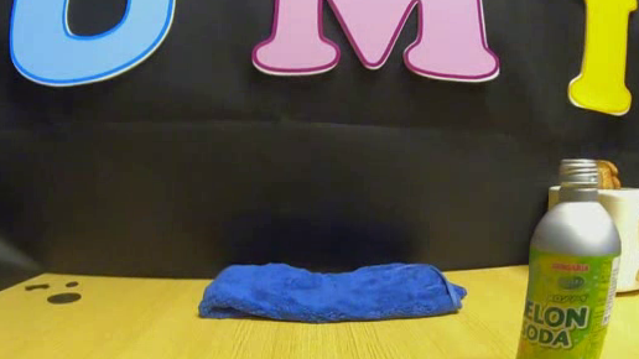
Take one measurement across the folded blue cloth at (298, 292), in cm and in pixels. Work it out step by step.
Physical span ≈ 31.0 cm
Endpoints: (204, 294), (464, 291)
Span in the image = √((464 - 204)² + (294 - 291)²) = 260 px
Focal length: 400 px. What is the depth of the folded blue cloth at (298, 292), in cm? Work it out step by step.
Distance from the camera = focal length · physical span / span in the image = 400 · 31.0 / 260 = 47.7 cm
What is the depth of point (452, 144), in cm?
53.0
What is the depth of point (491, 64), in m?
0.48
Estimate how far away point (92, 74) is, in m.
0.48
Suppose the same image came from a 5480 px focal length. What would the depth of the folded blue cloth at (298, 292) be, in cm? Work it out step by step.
Distance from the camera = focal length · physical span / span in the image = 5480 · 31.0 / 260 = 653.4 cm
